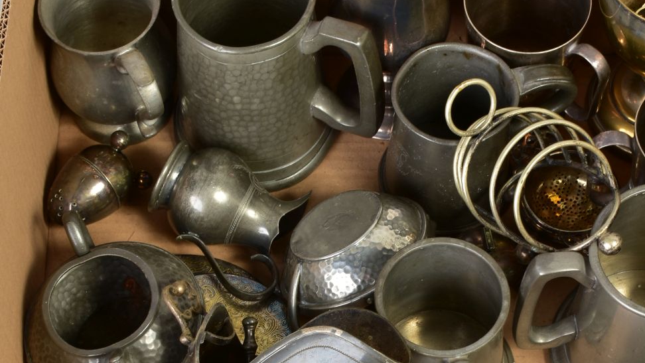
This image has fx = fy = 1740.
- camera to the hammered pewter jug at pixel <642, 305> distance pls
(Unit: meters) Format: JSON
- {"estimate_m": 0.932}
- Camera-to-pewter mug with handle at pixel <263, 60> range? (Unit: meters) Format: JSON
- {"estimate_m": 0.959}
